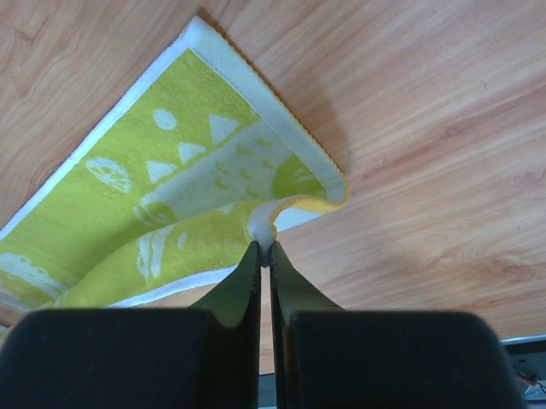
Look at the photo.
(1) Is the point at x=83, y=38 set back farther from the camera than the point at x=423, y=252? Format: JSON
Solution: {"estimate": false}
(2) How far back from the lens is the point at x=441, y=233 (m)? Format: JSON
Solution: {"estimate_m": 0.236}
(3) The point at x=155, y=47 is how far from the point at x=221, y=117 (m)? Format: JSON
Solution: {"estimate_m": 0.050}
